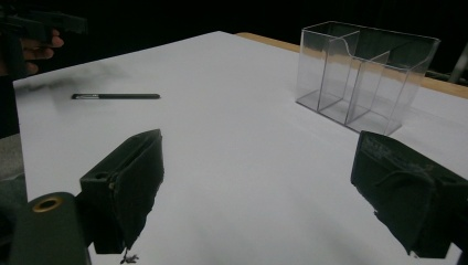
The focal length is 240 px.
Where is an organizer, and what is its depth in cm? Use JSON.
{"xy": [364, 63], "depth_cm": 24.4}
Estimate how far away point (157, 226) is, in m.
0.198
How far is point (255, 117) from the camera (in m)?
0.323
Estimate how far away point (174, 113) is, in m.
0.343
